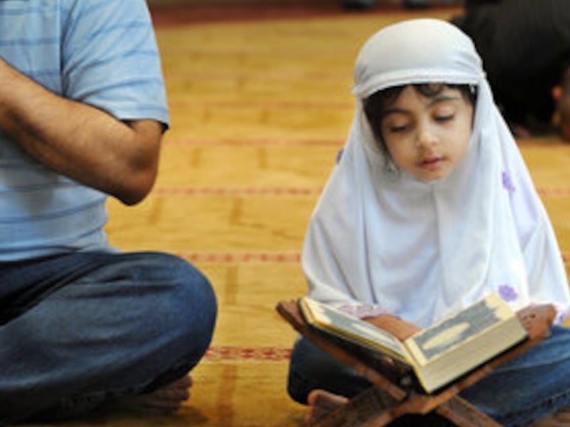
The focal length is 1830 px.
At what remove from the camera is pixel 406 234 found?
266 centimetres

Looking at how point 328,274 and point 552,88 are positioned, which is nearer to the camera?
point 328,274

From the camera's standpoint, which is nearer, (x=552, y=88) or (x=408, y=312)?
(x=408, y=312)

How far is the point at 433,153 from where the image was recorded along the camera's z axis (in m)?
2.53

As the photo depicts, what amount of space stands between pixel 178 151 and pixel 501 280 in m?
2.76

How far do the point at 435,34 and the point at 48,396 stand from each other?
2.50 feet

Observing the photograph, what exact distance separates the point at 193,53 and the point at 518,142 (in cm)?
245

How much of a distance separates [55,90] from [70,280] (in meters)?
0.28

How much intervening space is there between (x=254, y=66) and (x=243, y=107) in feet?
3.59

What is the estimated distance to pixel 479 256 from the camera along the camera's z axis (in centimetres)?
260

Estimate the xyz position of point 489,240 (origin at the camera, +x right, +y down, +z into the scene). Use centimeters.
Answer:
(29, 4, 260)

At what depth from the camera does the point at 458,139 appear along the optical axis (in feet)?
8.38

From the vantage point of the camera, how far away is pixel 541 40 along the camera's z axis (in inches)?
205

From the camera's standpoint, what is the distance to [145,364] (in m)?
2.66

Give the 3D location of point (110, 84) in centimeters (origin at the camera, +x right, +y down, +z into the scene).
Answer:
(-25, -19, 267)

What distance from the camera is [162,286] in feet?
8.68

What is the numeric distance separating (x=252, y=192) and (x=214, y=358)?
158 cm

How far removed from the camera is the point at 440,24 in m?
2.57

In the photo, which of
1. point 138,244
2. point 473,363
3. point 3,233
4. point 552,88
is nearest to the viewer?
point 473,363

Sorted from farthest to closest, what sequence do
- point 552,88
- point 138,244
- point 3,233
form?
point 552,88, point 138,244, point 3,233

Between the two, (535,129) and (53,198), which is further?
(535,129)

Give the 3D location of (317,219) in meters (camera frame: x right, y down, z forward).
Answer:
(0.05, 0.01, 2.67)

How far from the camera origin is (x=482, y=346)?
2295mm
